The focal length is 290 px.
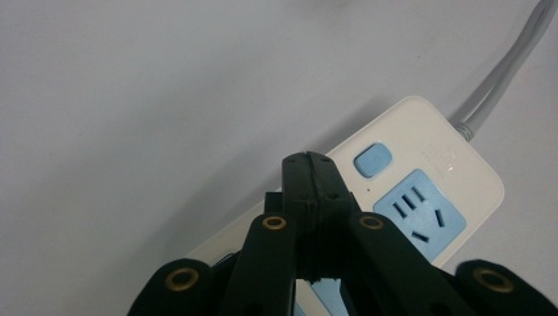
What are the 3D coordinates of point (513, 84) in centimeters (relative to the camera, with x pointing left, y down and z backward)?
(-16.6, -5.1, -19.9)

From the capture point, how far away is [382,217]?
7.5 centimetres

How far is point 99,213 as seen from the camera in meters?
0.141

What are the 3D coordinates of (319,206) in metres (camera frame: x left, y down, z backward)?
(-0.012, 0.014, -0.080)

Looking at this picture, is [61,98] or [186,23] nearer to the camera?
[61,98]

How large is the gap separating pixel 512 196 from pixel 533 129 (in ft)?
0.178

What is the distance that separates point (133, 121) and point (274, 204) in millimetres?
111

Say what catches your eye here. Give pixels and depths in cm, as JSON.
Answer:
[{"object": "blue socket", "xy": [419, 210], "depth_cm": 13.0}, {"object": "blue switch", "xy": [373, 161], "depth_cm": 13.5}]

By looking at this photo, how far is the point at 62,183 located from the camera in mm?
143

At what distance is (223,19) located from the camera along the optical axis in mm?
188

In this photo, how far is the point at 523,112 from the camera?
7.56 inches

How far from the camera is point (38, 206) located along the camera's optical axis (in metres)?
0.139

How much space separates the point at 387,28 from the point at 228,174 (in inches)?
6.04

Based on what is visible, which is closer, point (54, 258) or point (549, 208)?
point (54, 258)

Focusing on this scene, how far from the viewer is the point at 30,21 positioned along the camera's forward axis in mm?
170

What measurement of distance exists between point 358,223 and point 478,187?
0.331 ft

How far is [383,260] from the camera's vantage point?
58mm

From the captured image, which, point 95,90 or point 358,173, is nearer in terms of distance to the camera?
point 358,173
